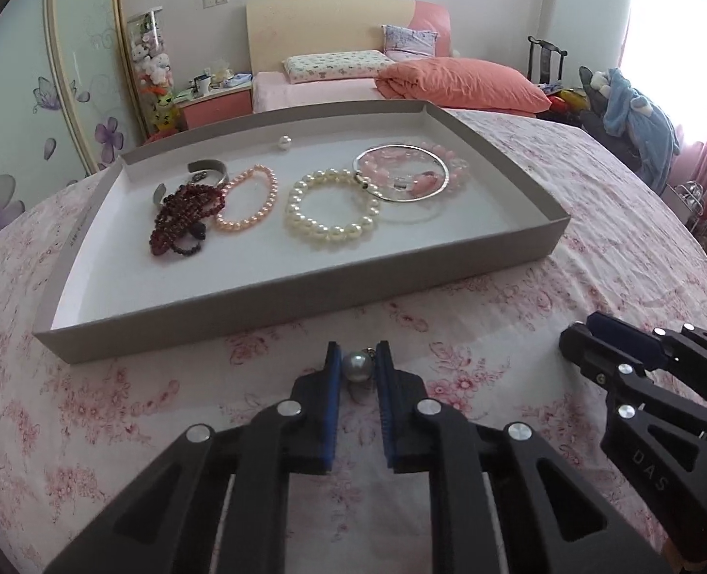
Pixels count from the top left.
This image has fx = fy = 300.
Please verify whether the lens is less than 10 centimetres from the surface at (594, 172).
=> nope
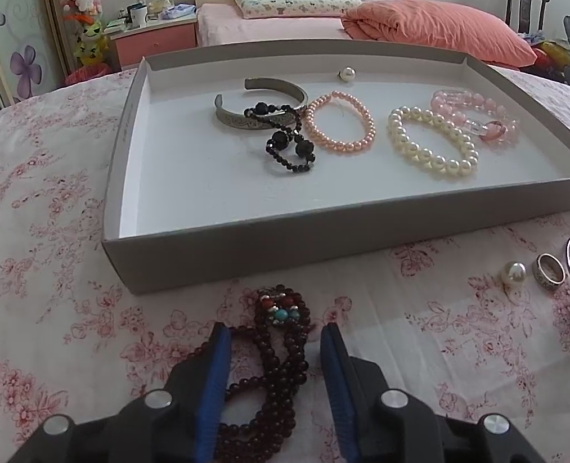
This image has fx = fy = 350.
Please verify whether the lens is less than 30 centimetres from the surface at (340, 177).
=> yep
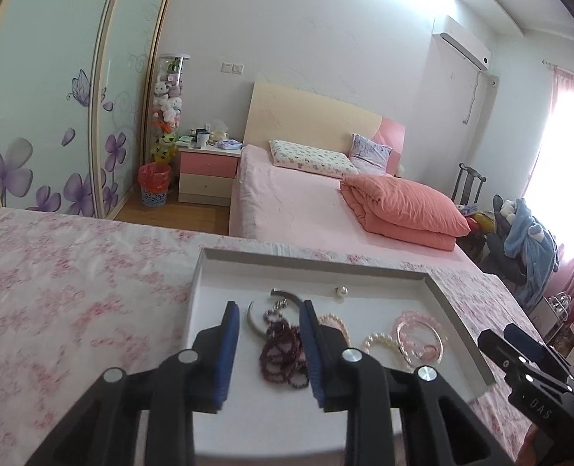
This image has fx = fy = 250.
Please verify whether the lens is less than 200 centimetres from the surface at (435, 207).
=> yep
